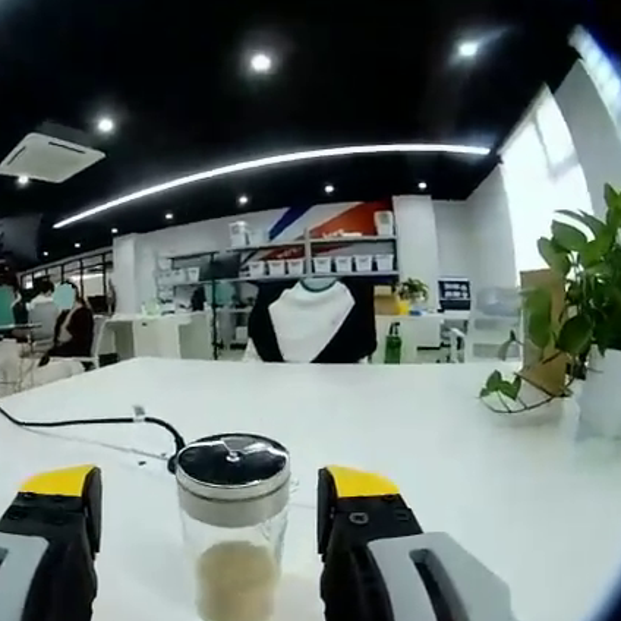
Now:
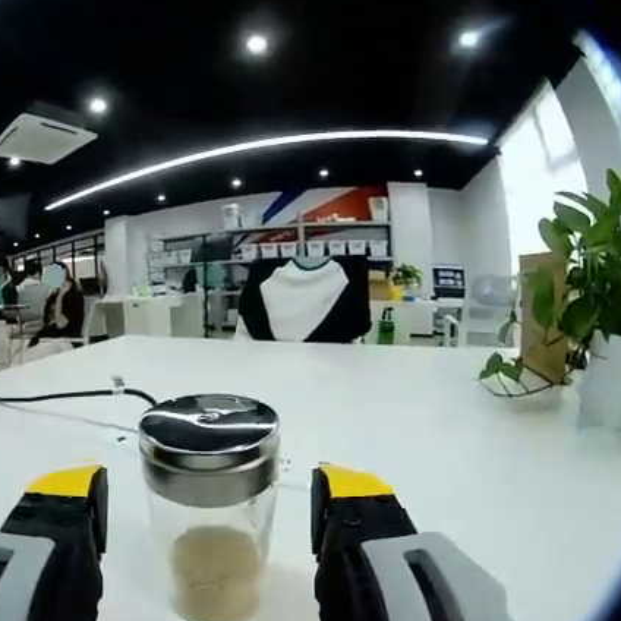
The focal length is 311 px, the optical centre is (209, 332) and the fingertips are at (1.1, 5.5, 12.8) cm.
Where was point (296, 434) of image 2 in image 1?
[305, 451]
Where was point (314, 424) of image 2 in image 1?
[323, 443]
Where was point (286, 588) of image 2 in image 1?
[298, 595]
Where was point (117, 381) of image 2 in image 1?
[138, 410]
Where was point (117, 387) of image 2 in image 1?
[138, 415]
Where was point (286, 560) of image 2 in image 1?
[294, 571]
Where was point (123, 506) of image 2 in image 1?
[159, 528]
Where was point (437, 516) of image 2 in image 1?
[442, 524]
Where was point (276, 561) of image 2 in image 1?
[288, 572]
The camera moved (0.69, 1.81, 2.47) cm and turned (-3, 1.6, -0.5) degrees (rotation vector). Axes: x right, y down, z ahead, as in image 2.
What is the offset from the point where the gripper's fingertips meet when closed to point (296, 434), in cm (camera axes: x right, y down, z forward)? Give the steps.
Same point in image 1: (305, 451)
Lens distortion: too large to triangulate
Estimated depth ~ 33.4 cm
Right of the camera ~ 10.1 cm
Down from the camera ~ 11.7 cm
From the fingertips = (right, down, depth) - fingertips = (10.1, 11.7, 33.4) - (1.1, 5.5, 12.8) = (9.0, 6.2, 20.6) cm
Would closing now pinch that exact spot? no
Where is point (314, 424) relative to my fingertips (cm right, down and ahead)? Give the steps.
Same point in image 1: (323, 443)
Lens distortion: too large to triangulate
Estimated depth ~ 35.5 cm
Right of the camera ~ 12.9 cm
Down from the camera ~ 11.3 cm
From the fingertips = (right, down, depth) - fingertips = (12.9, 11.3, 35.5) - (1.1, 5.5, 12.8) = (11.8, 5.8, 22.7) cm
Would closing now pinch that exact spot? no
